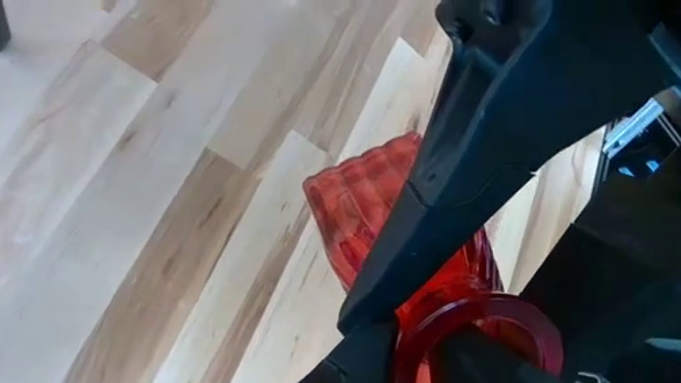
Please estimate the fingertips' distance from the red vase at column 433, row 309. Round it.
2 cm.

